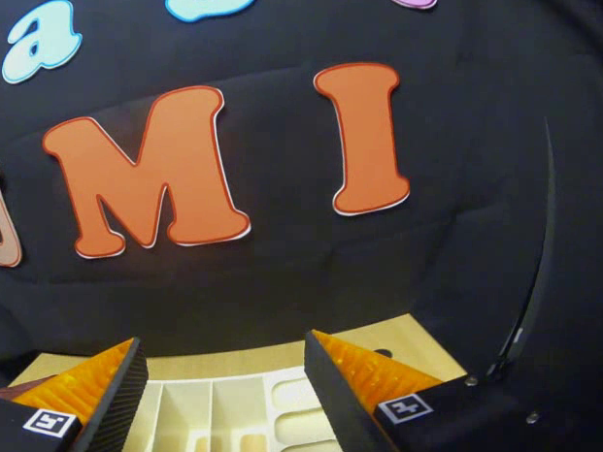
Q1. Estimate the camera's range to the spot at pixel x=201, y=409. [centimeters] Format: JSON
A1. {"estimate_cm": 40.0}

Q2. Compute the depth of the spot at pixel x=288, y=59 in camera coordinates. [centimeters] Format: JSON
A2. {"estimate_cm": 44.5}

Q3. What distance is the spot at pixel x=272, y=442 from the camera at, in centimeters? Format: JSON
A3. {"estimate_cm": 30.0}

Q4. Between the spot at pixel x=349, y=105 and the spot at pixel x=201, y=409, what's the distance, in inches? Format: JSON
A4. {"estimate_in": 23.9}

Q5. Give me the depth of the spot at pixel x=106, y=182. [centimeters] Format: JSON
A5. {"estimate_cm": 44.5}

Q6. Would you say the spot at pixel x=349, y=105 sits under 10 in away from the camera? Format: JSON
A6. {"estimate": false}

